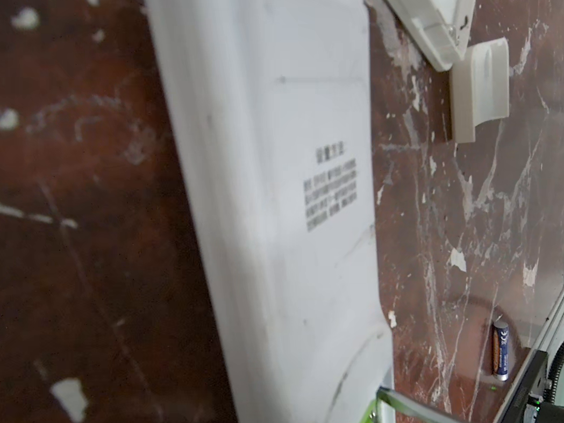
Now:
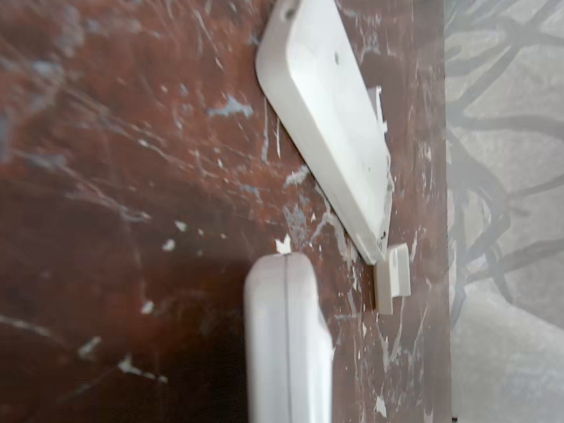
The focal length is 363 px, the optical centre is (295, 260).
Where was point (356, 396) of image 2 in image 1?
[419, 248]
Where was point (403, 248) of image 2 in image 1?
[500, 46]
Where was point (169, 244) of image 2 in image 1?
[27, 19]
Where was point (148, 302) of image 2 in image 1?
[8, 113]
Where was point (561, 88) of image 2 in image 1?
out of view
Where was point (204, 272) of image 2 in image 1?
[115, 69]
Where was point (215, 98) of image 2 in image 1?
out of view
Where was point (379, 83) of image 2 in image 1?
out of view
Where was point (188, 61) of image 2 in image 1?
out of view
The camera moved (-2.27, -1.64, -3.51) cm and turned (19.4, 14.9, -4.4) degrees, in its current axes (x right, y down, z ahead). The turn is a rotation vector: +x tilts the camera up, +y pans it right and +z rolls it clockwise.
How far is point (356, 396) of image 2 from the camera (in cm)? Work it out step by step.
Match in image 1: (419, 248)
Lens distortion: small, but non-square pixels can throw off triangulation
Estimated depth: about 19.8 cm
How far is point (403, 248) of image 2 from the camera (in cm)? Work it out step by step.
Match in image 1: (500, 46)
Lens distortion: small, but non-square pixels can throw off triangulation
Estimated depth: about 25.1 cm
